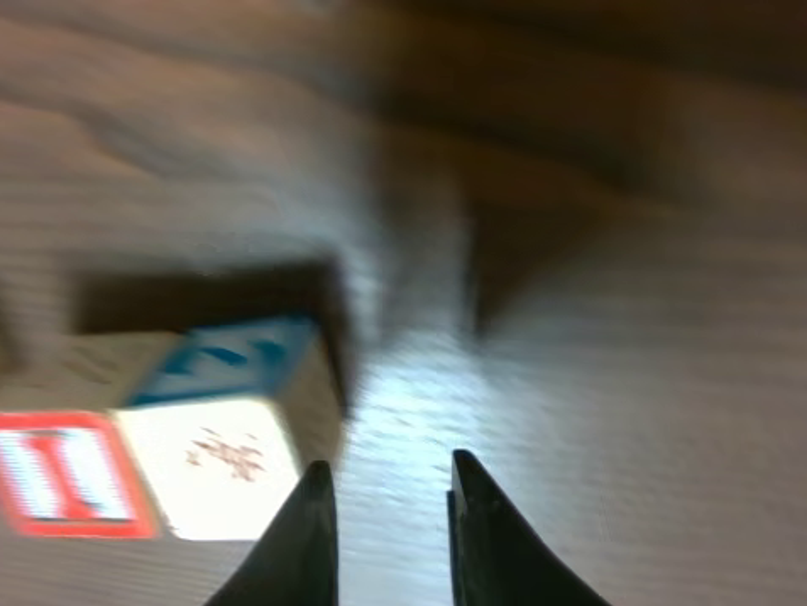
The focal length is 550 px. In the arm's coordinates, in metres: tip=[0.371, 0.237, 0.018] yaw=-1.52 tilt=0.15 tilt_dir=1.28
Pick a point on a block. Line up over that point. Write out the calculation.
Block: pixel (230, 420)
Going straight down, the gripper lands at: (394, 415)
Error right in the image ≈ -0.024 m
Error up in the image ≈ 0.015 m
Image right, in the arm's axes = (cos(yaw), sin(yaw)) = (cos(-1.52), sin(-1.52)) = (0.051, -0.999)
Image up, in the arm's axes = (-sin(yaw), cos(yaw)) = (0.999, 0.051)
Move = error right × image right + error up × image up = -0.024 × (0.051, -0.999) + 0.015 × (0.999, 0.051) = (0.014, 0.025) m
Goal = tip + move = (0.371, 0.237) + (0.014, 0.025) = (0.385, 0.262) m
Distance to move = √(0.014² + 0.025²) = 0.029 m
Lined up before moving (within 0.02 m)? 0.029 ≥ 0.02, so no
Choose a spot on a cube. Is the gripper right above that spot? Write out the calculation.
Cube: pixel (56, 466)
Going straight down, the gripper lands at: (394, 415)
Error right in the image ≈ -0.059 m
Error up in the image ≈ 0.002 m
Image right, in the arm's axes = (cos(yaw), sin(yaw)) = (cos(-1.52), sin(-1.52)) = (0.051, -0.999)
Image up, in the arm's axes = (-sin(yaw), cos(yaw)) = (0.999, 0.051)
Move = error right × image right + error up × image up = -0.059 × (0.051, -0.999) + 0.002 × (0.999, 0.051) = (-0.001, 0.059) m
Goal = tip + move = (0.371, 0.237) + (-0.001, 0.059) = (0.370, 0.296) m
Distance to move = √((-0.001)² + 0.059²) = 0.059 m
Lined up (within 0.02 m)? 0.059 ≥ 0.02, so no
